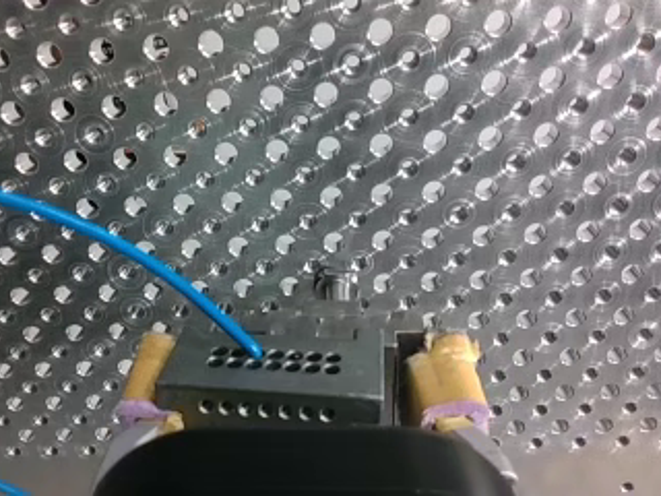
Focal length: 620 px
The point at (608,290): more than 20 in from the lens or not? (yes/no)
No.
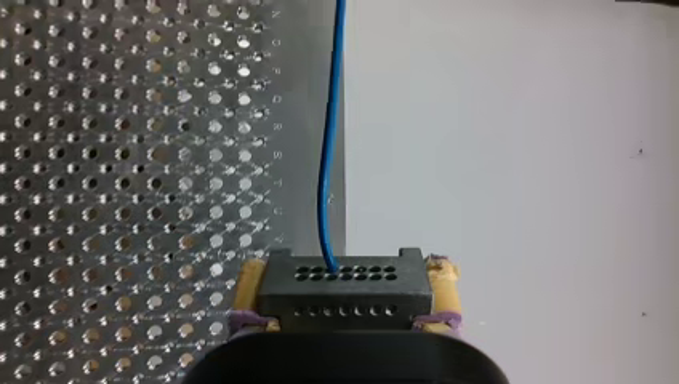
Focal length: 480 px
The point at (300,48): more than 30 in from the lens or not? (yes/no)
No.
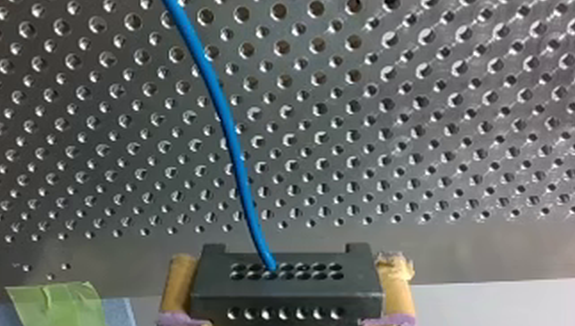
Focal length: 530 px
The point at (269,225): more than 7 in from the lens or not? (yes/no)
Yes.
